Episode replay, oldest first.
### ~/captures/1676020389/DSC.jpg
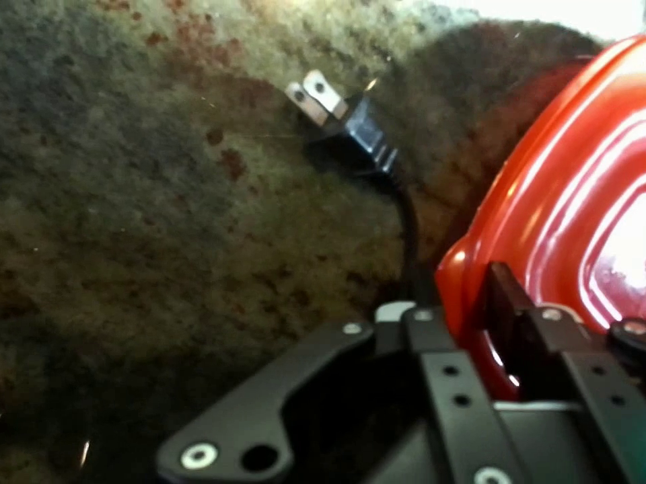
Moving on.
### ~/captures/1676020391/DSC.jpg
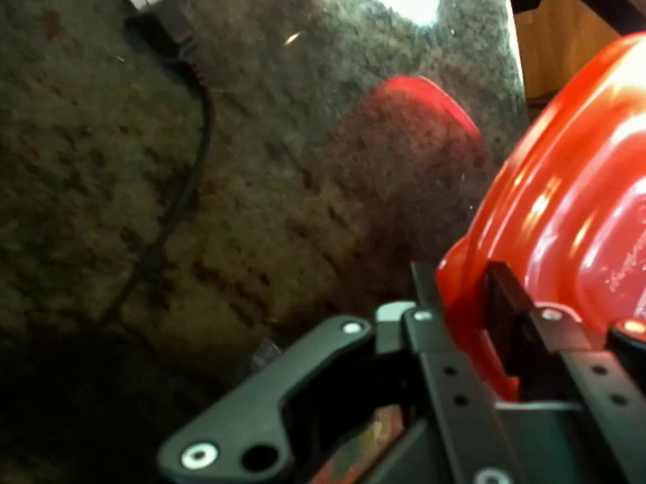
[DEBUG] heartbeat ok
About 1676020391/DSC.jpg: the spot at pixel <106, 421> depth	0.253 metres
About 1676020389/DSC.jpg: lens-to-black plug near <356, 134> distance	0.167 metres
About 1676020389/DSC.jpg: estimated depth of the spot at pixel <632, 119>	0.165 metres
